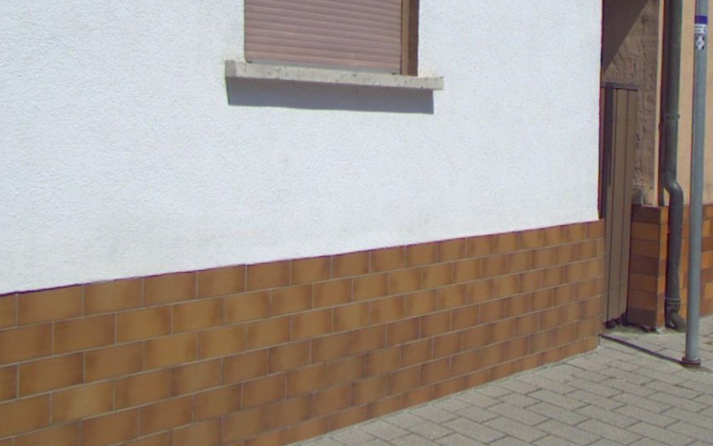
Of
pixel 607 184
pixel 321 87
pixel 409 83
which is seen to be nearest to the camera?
pixel 321 87

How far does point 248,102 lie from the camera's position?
3.63 metres

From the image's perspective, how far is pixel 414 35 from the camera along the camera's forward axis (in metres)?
4.35

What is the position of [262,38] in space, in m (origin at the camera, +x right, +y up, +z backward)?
(-0.42, 0.79, -3.73)

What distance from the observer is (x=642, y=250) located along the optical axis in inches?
247

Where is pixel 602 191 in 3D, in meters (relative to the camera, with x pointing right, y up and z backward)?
(1.70, 0.22, -5.93)

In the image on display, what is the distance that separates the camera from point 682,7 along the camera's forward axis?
6.06 metres

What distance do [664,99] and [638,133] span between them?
0.30 m

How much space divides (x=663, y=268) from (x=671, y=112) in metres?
1.09

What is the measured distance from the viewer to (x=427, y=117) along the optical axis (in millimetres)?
4399

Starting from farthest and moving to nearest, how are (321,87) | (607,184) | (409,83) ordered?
1. (607,184)
2. (409,83)
3. (321,87)

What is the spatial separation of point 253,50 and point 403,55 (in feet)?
3.19

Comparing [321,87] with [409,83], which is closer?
[321,87]

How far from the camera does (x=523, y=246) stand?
5009mm

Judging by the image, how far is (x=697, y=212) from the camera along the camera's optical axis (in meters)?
6.48

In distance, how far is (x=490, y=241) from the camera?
15.8 ft

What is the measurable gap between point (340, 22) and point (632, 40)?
316 centimetres

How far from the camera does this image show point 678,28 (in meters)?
6.02

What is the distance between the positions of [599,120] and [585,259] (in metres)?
0.88

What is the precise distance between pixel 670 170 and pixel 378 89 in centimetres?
297

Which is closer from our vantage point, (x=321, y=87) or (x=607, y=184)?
(x=321, y=87)

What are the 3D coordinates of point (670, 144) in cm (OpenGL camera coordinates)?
(226, 55, -615)
